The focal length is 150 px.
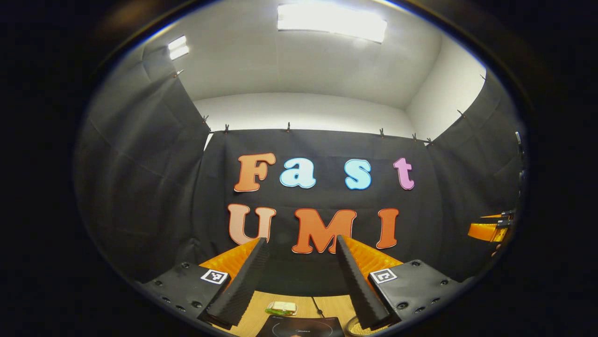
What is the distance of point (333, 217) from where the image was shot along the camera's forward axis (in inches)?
30.39

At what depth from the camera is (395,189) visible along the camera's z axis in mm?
818

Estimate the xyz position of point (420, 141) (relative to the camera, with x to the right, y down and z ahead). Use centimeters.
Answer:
(109.6, -27.7, 98.8)

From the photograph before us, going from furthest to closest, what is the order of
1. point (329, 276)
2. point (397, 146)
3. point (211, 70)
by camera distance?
point (211, 70) > point (397, 146) > point (329, 276)

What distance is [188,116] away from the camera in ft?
2.64

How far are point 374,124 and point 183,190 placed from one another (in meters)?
2.55

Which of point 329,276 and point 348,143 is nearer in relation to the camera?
point 329,276

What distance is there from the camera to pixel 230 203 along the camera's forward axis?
2.743ft

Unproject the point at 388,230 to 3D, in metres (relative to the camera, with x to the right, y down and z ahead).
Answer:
(0.536, 0.413, 0.704)

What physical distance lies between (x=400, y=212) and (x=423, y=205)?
0.721 ft

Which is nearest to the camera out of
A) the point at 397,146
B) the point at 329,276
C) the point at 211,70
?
the point at 329,276

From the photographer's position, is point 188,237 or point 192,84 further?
point 192,84

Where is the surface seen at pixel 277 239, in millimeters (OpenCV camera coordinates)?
(-117, 442, 738)

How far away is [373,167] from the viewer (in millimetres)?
910

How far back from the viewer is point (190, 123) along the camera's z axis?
0.84 meters

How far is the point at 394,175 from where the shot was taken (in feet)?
2.85

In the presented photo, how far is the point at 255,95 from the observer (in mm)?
2205

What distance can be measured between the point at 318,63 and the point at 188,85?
2.35 meters

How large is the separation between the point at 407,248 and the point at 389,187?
0.49 metres

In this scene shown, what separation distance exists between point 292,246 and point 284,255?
0.08 metres

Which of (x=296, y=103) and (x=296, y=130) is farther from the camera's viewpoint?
(x=296, y=103)

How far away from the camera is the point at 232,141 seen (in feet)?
3.58

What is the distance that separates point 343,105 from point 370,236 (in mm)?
2238
